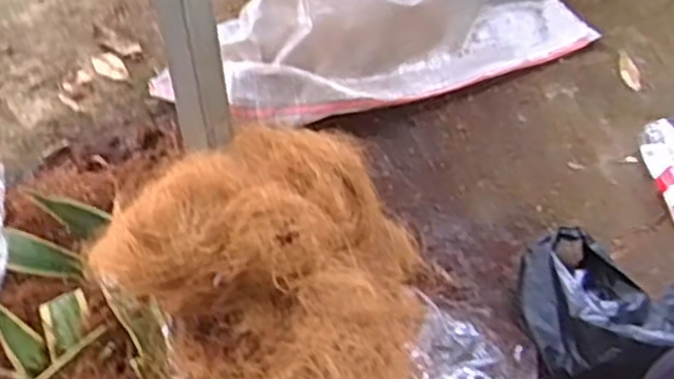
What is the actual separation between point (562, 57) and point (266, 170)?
67.9 centimetres

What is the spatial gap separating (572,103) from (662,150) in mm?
182

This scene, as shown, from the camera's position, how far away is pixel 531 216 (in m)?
1.138

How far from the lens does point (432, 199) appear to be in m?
1.151

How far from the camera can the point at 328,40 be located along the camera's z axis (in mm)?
1238

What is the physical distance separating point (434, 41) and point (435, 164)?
28.1 centimetres

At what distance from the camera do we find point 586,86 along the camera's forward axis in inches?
52.37

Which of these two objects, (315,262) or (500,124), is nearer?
(315,262)

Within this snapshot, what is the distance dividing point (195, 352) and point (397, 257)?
0.979 feet

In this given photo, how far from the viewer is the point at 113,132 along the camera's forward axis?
122.3 cm

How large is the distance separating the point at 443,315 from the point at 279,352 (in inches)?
10.39

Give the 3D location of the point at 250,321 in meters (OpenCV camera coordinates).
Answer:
(-0.092, 0.141, 0.838)

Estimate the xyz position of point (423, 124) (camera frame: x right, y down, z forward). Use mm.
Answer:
(137, -102, 1259)

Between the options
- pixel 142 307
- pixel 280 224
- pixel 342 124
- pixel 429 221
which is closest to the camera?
pixel 280 224

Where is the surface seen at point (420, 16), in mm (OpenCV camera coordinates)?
(141, -290, 1335)

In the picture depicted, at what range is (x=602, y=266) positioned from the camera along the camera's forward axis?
1.048 meters

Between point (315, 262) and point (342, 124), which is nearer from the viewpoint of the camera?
point (315, 262)

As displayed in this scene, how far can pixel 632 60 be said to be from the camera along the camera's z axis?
1.356 meters

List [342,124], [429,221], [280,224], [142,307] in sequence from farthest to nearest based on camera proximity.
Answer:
[342,124] > [429,221] > [142,307] > [280,224]

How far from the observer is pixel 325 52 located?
1.236 m

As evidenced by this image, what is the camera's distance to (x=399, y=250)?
103.2 centimetres

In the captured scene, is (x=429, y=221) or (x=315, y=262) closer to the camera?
(x=315, y=262)

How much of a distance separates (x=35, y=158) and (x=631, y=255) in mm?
864
